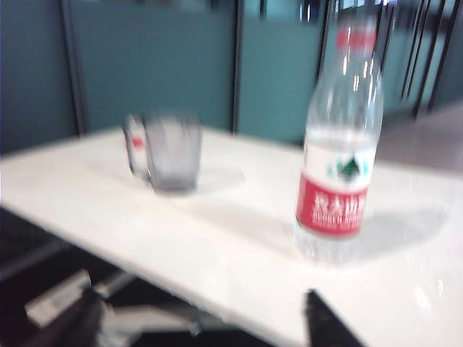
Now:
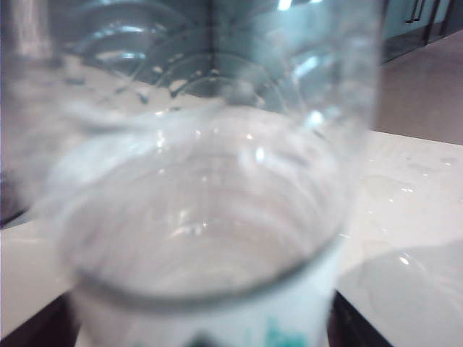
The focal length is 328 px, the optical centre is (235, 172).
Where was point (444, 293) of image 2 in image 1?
[415, 224]
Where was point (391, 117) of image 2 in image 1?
hidden
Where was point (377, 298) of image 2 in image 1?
[383, 224]
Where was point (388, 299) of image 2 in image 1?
[388, 225]
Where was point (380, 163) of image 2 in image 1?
[381, 178]
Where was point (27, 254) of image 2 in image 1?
[207, 204]
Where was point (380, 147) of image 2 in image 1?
[380, 171]
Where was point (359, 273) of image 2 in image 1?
[374, 217]
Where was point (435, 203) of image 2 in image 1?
[412, 195]
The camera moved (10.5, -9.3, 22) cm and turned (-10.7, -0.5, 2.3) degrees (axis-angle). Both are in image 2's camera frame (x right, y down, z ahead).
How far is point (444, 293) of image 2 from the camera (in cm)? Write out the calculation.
Match in image 1: (415, 224)
Lens distortion: small
Without the rotation = (415, 224) rotated by (10.7, 0.5, -2.3) degrees = (418, 155)
Disparity in y = 155 − 293 = -138 px
Pixels from centre = 155 − 172 = -17 px
Depth = (focal length × move down − pixels from centre × move ahead) ÷ disparity = (328 × (-9.3) − (-17) × 22) ÷ (-138) = (-3050.4 − (-374)) ÷ (-138) = -2676.4 ÷ (-138) = 19.4 cm
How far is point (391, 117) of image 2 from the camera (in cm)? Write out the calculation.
Match in image 1: hidden, so can't triangulate
Depth ≈ 222.0 cm
